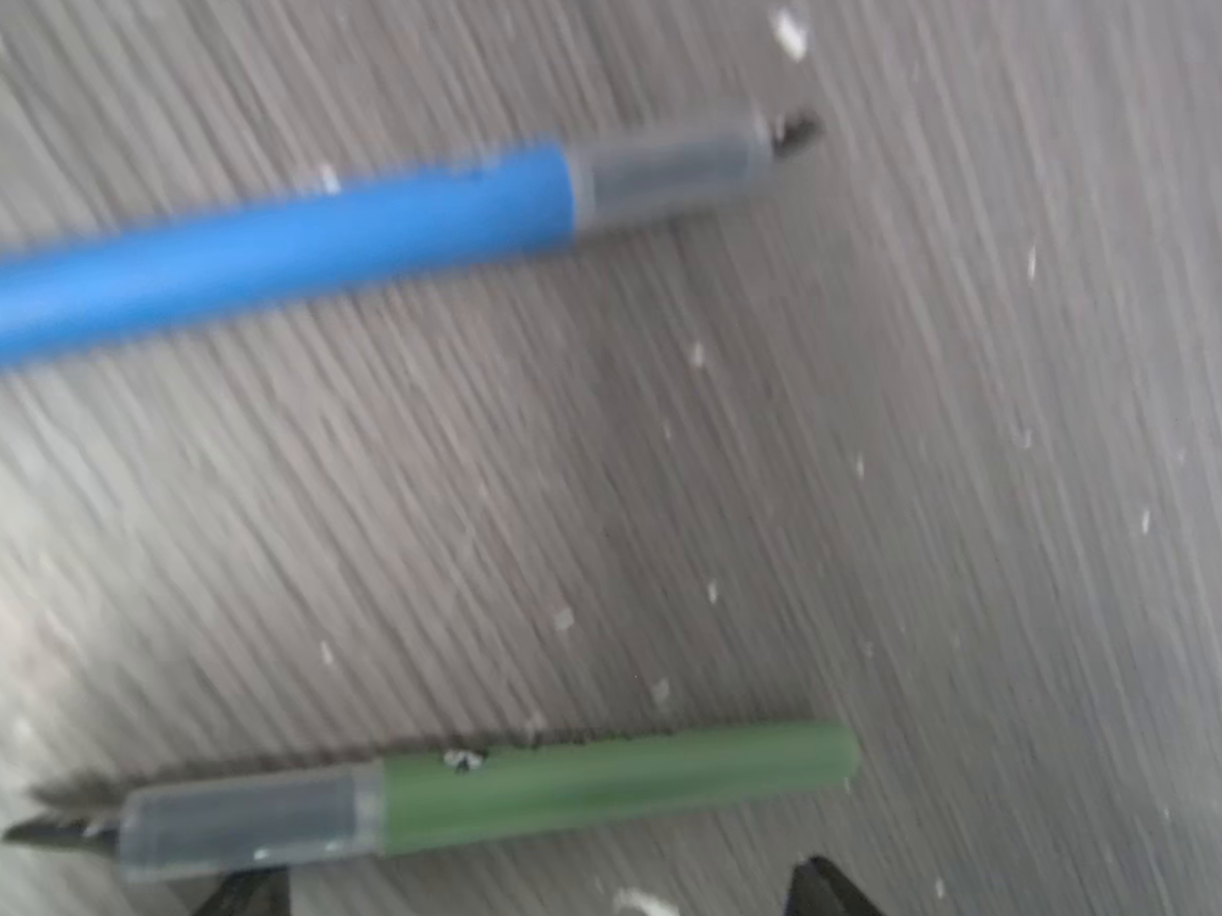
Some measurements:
### If the blue pen @ x=236, y=252 is towed to the left on screen, is it being pulled toward the green pen @ x=559, y=792?
No

### If this image were shown on a transparent display and viewed from its front, is the green pen @ x=559, y=792 to the right or left of the blue pen @ x=236, y=252?
Right

### If the image is covered over from the bottom upward, is the blue pen @ x=236, y=252 hidden before the green pen @ x=559, y=792?
No

### In a Cartesian frame with y pointing up over the image, would subtracting the y of the blue pen @ x=236, y=252 from the y of the green pen @ x=559, y=792 give a negative or positive number?
Negative

